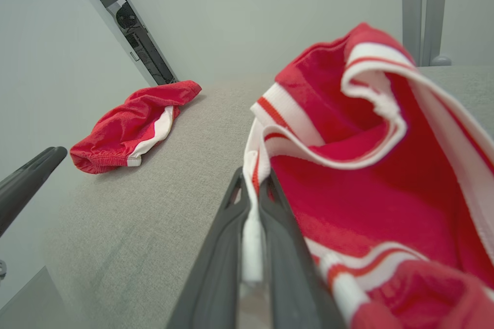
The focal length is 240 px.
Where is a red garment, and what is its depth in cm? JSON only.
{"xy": [134, 126], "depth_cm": 45.0}
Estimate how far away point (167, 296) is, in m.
0.23
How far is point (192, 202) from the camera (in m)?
0.29
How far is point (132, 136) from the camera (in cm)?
45.3
